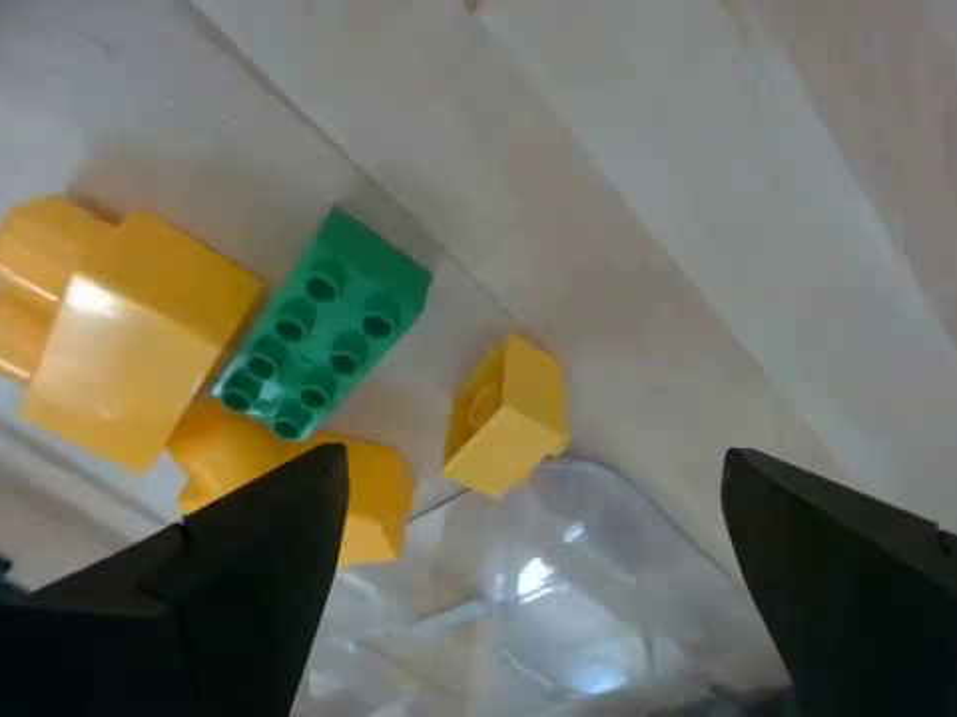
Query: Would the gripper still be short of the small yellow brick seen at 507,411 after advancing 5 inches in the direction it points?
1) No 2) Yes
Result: 1
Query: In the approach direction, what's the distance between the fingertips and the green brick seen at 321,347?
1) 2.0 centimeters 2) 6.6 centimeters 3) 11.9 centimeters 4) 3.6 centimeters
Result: 2
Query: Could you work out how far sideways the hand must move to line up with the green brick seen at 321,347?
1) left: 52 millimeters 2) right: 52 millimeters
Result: 1
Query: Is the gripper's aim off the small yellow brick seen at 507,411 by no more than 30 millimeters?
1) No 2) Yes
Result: 2
